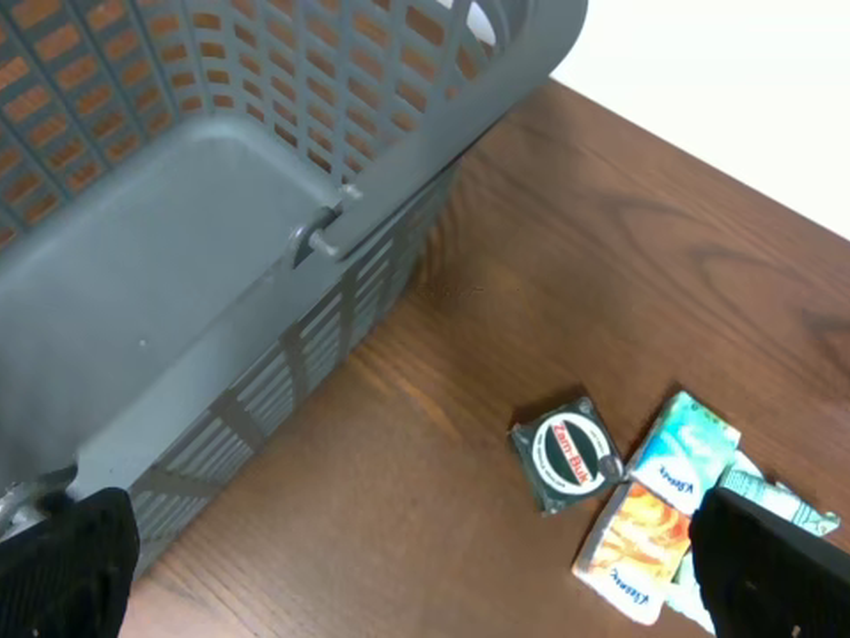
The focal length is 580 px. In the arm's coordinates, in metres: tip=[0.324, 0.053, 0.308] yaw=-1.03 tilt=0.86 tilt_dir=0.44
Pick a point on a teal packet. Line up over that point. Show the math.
Teal packet: pixel (682, 459)
Where the gripper would land: (353, 554)
Offset right in the picture ≈ 0.225 m
Offset up in the picture ≈ 0.061 m
Picture right, in the arm's axes = (cos(yaw), sin(yaw)) = (cos(-1.03), sin(-1.03)) = (0.515, -0.857)
Picture up, in the arm's axes = (-sin(yaw), cos(yaw)) = (0.857, 0.515)
Move = offset right * picture right + offset up * picture up = 0.225 * (0.515, -0.857) + 0.061 * (0.857, 0.515) = (0.168, -0.161) m
Goal = tip + move = (0.324, 0.053) + (0.168, -0.161) = (0.492, -0.108) m
Length of the move = sqrt(0.168^2 + (-0.161)^2) = 0.233 m
Already lined up (within 0.02 m)? 0.233 >= 0.02, so no
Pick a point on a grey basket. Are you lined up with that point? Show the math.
Grey basket: pixel (176, 158)
Where the gripper would land: (353, 554)
Offset right in the picture ≈ -0.154 m
Offset up in the picture ≈ 0.291 m
Picture right, in the arm's axes = (cos(yaw), sin(yaw)) = (cos(-1.03), sin(-1.03)) = (0.515, -0.857)
Picture up, in the arm's axes = (-sin(yaw), cos(yaw)) = (0.857, 0.515)
Move = offset right * picture right + offset up * picture up = -0.154 * (0.515, -0.857) + 0.291 * (0.857, 0.515) = (0.170, 0.282) m
Goal = tip + move = (0.324, 0.053) + (0.170, 0.282) = (0.494, 0.335) m
Length of the move = sqrt(0.170^2 + 0.282^2) = 0.329 m
Lined up (within 0.02 m)? 0.329 >= 0.02, so no
